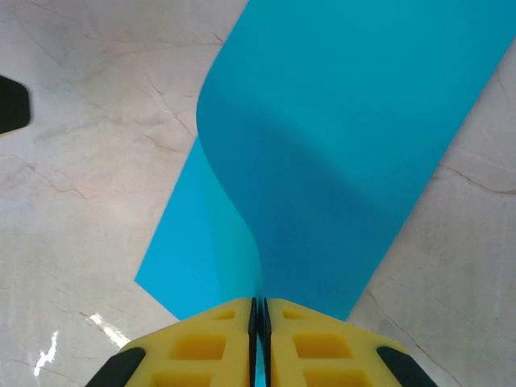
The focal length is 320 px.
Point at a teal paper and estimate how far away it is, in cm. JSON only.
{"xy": [335, 102], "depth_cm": 12.1}
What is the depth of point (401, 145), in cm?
11.1
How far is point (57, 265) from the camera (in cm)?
19.0
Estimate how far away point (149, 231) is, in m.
0.160
